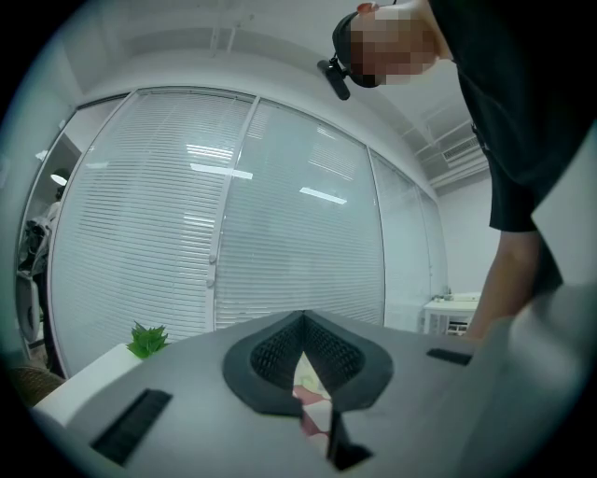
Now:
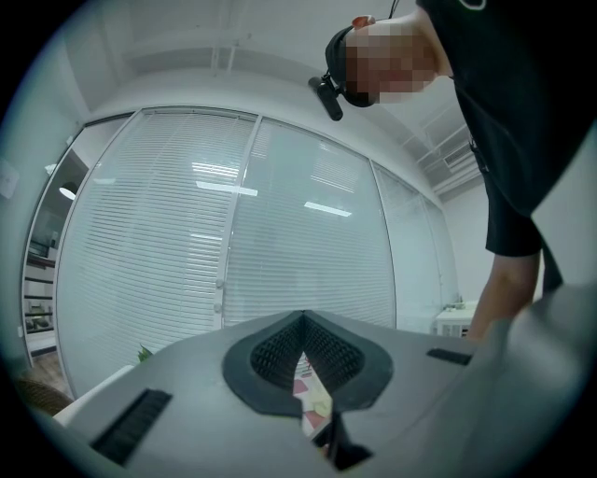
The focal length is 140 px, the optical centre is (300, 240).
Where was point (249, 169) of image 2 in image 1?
[244, 151]
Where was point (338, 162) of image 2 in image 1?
[335, 149]
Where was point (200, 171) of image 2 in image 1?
[194, 153]
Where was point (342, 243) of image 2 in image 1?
[336, 229]
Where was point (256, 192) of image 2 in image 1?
[250, 176]
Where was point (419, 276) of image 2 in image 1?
[410, 267]
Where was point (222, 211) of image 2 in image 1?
[215, 193]
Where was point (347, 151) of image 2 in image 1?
[345, 138]
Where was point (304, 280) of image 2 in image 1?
[297, 264]
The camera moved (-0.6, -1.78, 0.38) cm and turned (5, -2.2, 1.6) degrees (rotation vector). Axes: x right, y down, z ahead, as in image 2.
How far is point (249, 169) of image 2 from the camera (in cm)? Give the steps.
In image 1: (244, 151)
Lens distortion: too large to triangulate
Depth ≈ 73.5 cm
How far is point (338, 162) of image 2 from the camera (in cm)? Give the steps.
In image 1: (335, 149)
Lens distortion: too large to triangulate
Depth ≈ 102.8 cm
